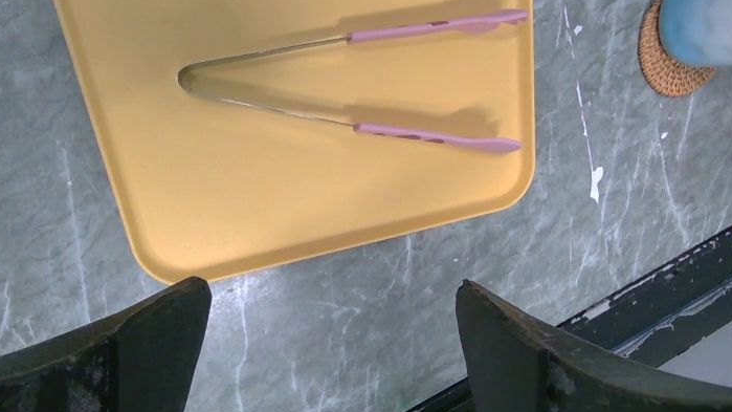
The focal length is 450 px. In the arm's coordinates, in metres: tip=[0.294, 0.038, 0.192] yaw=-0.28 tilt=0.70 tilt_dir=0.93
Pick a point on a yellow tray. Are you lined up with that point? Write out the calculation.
Yellow tray: pixel (256, 189)
Spot straight below the gripper: (267, 198)
Error right in the picture ≈ -0.008 m
Error up in the picture ≈ 0.007 m
Picture right, in the arm's axes = (cos(yaw), sin(yaw)) = (cos(-0.28), sin(-0.28)) = (0.961, -0.276)
Picture up, in the arm's axes = (-sin(yaw), cos(yaw)) = (0.276, 0.961)
Move = error right × picture right + error up × picture up = -0.008 × (0.961, -0.276) + 0.007 × (0.276, 0.961) = (-0.006, 0.009) m
Target = tip + move = (0.294, 0.038) + (-0.006, 0.009) = (0.288, 0.047) m
Length of the move = √((-0.006)² + 0.009²) = 0.011 m
Lined up (within 0.02 m)? 0.011 < 0.02, so yes
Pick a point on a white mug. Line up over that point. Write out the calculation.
White mug: pixel (727, 16)
Spot straight below the gripper: (267, 198)
Error right in the picture ≈ 0.320 m
Error up in the picture ≈ 0.129 m
Picture right, in the arm's axes = (cos(yaw), sin(yaw)) = (cos(-0.28), sin(-0.28)) = (0.961, -0.276)
Picture up, in the arm's axes = (-sin(yaw), cos(yaw)) = (0.276, 0.961)
Move = error right × picture right + error up × picture up = 0.320 × (0.961, -0.276) + 0.129 × (0.276, 0.961) = (0.343, 0.036) m
Target = tip + move = (0.294, 0.038) + (0.343, 0.036) = (0.637, 0.074) m
Length of the move = √(0.343² + 0.036²) = 0.345 m
Lined up before the move (within 0.02 m)? 0.345 ≥ 0.02, so no
